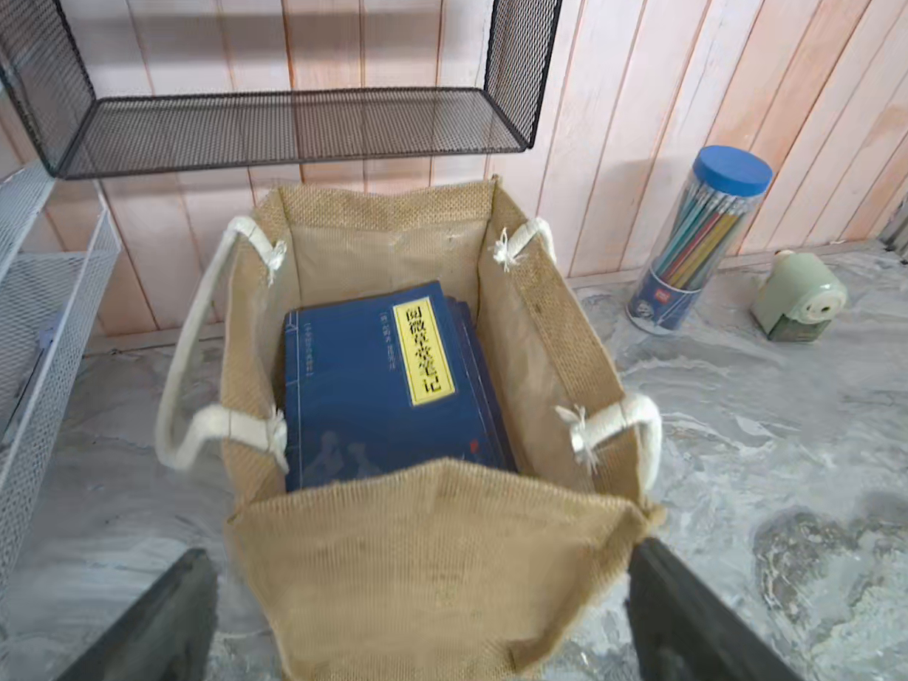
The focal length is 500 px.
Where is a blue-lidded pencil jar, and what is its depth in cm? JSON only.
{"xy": [702, 242], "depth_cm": 50.7}
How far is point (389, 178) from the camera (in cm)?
52.6
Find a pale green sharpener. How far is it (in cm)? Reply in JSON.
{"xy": [801, 298], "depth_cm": 54.8}
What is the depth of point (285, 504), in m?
0.19
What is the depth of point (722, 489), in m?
0.46
